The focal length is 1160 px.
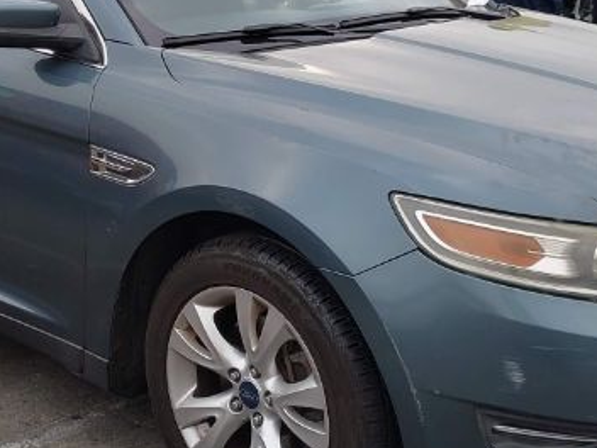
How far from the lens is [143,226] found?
2.84 meters

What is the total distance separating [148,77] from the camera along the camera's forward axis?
2911 millimetres

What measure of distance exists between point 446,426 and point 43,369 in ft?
6.08

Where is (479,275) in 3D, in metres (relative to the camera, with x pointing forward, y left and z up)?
(2.32, -0.36, -0.10)

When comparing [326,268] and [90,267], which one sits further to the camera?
[90,267]

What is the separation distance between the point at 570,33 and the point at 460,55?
2.19 feet

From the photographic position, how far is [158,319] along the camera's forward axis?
290 cm

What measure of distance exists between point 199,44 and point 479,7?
123cm

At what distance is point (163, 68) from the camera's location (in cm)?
291

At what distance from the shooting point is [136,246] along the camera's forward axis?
9.46ft

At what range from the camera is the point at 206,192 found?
8.80 feet

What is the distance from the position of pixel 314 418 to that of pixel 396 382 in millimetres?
301

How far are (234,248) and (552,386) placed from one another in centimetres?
79

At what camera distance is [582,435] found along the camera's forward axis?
234 cm

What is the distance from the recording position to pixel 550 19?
153 inches

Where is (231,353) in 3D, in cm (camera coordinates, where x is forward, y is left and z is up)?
(276, 16, -31)

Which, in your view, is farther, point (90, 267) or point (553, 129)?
point (90, 267)

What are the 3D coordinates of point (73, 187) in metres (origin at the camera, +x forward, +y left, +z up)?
(3.01, 0.59, 0.10)

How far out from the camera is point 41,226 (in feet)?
10.3

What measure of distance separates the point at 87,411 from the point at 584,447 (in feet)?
5.64
